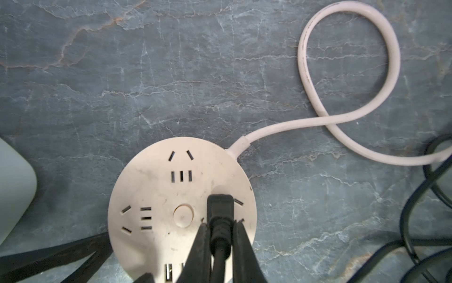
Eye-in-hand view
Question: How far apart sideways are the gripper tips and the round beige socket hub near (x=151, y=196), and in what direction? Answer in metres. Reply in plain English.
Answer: The lateral shift required before the jaws line up with the round beige socket hub near (x=151, y=196) is 0.051 metres to the left.

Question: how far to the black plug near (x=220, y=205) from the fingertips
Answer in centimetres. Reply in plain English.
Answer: The gap from the gripper tips to the black plug near (x=220, y=205) is around 1.4 centimetres.

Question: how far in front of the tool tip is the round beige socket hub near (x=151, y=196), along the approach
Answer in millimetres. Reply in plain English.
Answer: The fingertips would draw level with the round beige socket hub near (x=151, y=196) after a forward move of 23 millimetres.

